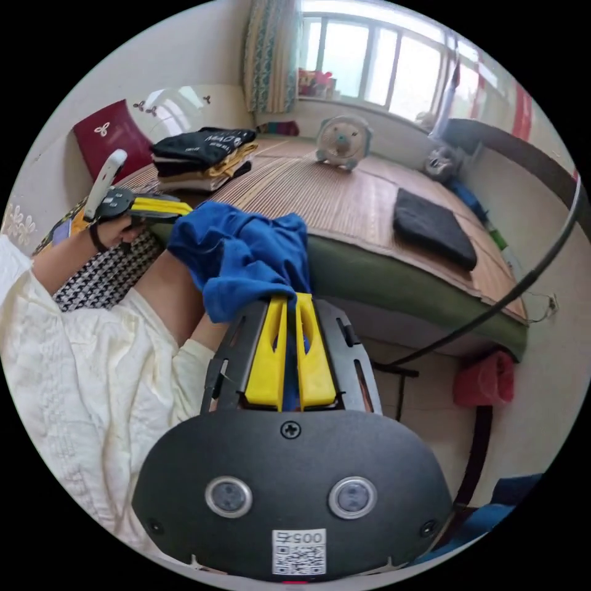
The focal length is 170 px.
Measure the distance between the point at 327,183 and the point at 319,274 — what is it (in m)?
0.531

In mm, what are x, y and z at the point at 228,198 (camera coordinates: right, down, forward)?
(-283, -410, 599)

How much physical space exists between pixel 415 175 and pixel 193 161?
6.114 feet

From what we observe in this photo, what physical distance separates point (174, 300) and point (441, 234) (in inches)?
34.81

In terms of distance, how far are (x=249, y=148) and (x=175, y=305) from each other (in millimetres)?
810

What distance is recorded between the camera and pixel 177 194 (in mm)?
641

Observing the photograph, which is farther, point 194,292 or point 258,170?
point 258,170

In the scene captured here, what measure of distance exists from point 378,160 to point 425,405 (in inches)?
80.60

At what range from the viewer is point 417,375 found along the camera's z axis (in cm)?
83.8

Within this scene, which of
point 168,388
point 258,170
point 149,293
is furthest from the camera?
point 258,170

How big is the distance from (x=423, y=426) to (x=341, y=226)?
1169mm

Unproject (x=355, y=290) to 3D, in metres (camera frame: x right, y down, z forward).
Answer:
(0.190, -0.029, 0.550)

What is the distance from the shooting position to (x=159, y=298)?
306 mm

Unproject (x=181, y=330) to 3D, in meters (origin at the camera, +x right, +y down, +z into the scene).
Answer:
(-0.247, 0.066, 0.313)

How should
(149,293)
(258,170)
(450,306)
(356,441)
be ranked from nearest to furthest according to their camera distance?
(356,441) < (149,293) < (450,306) < (258,170)

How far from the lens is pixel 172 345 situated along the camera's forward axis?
28.4 centimetres

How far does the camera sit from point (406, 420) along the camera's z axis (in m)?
0.711

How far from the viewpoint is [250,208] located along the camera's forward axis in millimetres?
577

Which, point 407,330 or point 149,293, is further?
point 407,330

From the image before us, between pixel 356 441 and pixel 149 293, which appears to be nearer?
pixel 356 441

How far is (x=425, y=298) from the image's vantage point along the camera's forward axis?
484mm

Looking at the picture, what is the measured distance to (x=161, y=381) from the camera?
193 mm

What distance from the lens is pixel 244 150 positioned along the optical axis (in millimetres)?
615
